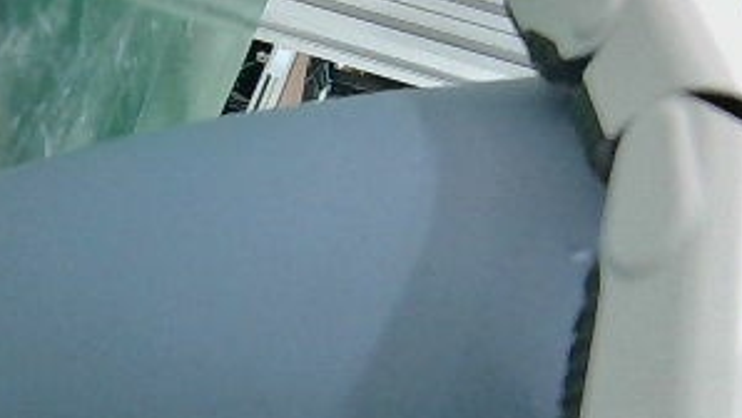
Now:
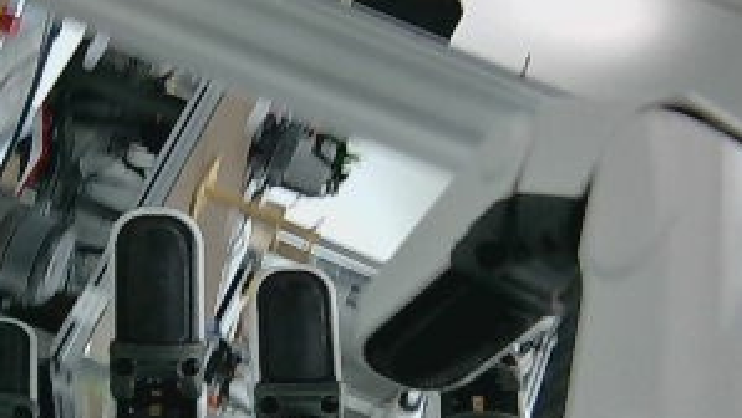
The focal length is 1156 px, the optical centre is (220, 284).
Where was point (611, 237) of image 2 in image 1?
moved
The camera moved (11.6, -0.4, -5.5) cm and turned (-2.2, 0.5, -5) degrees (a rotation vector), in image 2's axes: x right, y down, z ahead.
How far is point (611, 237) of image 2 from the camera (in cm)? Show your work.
Same point in image 1: it moved, so can't triangulate
Estimated depth ≈ 12.1 cm
